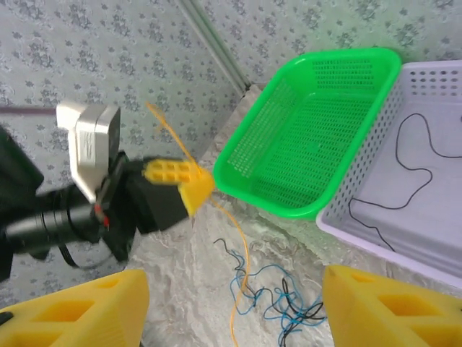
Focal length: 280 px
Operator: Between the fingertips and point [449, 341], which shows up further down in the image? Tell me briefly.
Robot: In the image, point [449, 341] appears further down.
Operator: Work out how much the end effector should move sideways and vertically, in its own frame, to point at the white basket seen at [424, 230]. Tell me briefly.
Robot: You'd move 11.0 in to the right and 7.0 in down.
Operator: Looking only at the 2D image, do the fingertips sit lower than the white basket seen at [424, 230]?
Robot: Yes.
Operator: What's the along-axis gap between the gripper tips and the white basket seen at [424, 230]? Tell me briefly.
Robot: About 10.3 in along the axis.
